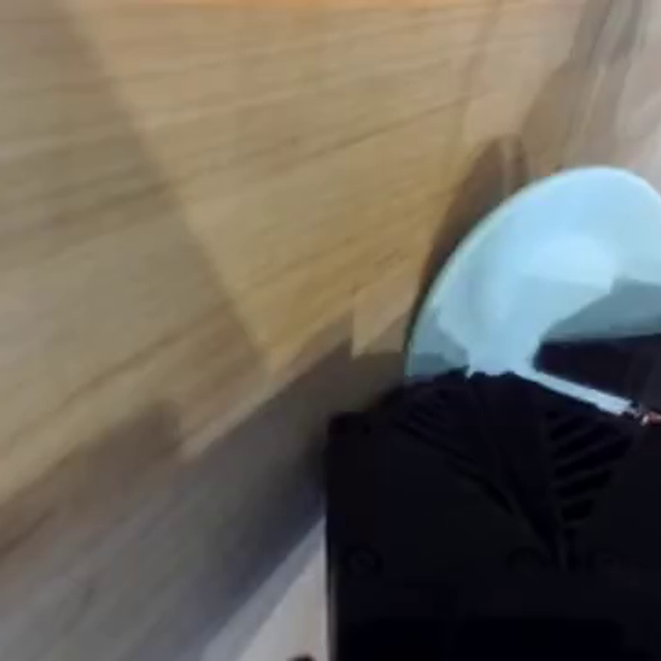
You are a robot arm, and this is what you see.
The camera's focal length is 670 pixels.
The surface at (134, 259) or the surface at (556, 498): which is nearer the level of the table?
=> surface at (134, 259)
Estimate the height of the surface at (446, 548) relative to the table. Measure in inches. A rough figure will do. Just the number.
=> 2
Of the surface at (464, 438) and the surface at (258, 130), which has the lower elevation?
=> surface at (258, 130)
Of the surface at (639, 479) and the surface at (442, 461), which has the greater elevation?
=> surface at (639, 479)
